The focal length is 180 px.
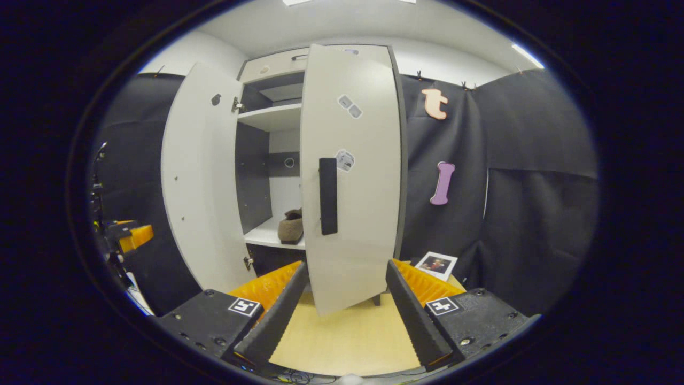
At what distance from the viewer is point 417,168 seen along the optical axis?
3.046ft

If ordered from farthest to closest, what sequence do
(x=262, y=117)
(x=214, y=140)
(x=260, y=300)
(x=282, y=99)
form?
(x=282, y=99) > (x=262, y=117) > (x=214, y=140) > (x=260, y=300)

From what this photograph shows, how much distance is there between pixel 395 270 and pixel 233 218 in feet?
1.613

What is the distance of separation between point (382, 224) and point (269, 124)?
1.823 feet

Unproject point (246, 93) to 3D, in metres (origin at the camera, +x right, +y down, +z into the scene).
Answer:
(-0.337, -0.406, 0.413)

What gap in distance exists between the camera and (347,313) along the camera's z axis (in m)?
0.492

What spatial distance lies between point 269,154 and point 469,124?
1247mm

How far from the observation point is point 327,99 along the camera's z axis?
30.0cm

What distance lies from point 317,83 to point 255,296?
1.311 ft

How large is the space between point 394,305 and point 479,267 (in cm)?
87.5

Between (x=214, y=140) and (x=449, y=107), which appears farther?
(x=449, y=107)

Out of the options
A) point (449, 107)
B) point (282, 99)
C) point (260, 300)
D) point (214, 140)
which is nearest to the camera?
point (260, 300)

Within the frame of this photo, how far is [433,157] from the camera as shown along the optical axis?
2.977 ft

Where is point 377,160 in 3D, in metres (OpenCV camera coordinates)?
(0.076, -0.092, 0.374)

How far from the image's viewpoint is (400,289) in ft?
0.326

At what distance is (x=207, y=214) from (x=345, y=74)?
1.674 feet

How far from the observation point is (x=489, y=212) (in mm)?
827

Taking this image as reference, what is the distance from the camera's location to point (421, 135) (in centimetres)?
90.6

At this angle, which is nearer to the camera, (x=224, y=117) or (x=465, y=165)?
(x=224, y=117)

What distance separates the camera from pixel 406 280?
0.348 ft

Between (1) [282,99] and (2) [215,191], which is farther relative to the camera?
(1) [282,99]

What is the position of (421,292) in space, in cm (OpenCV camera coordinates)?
(5.1, 7.2, 8.7)

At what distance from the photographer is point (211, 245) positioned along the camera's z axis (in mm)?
326
